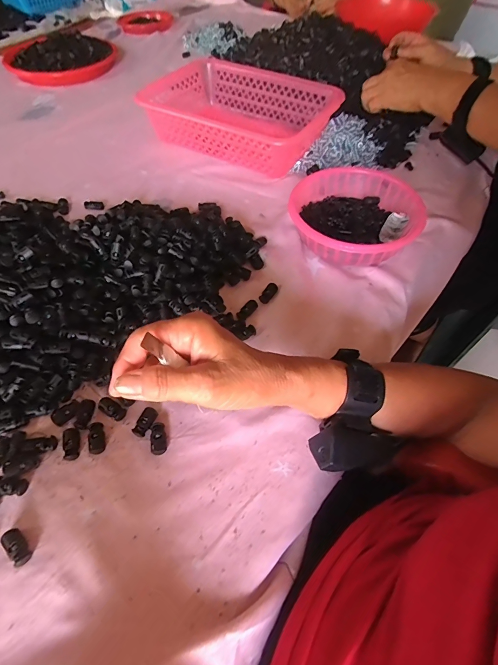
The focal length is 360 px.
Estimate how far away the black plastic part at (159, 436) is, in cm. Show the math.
Opposite edges: (157, 422), (159, 455)
Actual size ~ 3.0 cm
Size in the image = sqrt((159 - 157)**2 + (455 - 422)**2) = 33 px
Depth = focal length * actual size / size in the image = 360 * 3.0 / 33 = 32.7 cm
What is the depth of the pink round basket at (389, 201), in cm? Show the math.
Opposite edges: (289, 217), (427, 217)
Actual size ~ 18.6 cm
Size in the image = 427 - 289 = 138 px
Depth = focal length * actual size / size in the image = 360 * 18.6 / 138 = 48.5 cm
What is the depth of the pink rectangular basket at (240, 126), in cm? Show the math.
Opposite edges: (153, 82), (318, 137)
Actual size ~ 30.4 cm
Size in the image = sqrt((318 - 153)**2 + (137 - 82)**2) = 174 px
Depth = focal length * actual size / size in the image = 360 * 30.4 / 174 = 62.9 cm
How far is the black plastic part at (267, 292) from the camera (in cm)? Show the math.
Opposite edges: (276, 284), (261, 303)
Actual size ~ 2.9 cm
Size in the image = sqrt((276 - 261)**2 + (303 - 284)**2) = 24 px
Depth = focal length * actual size / size in the image = 360 * 2.9 / 24 = 43.5 cm
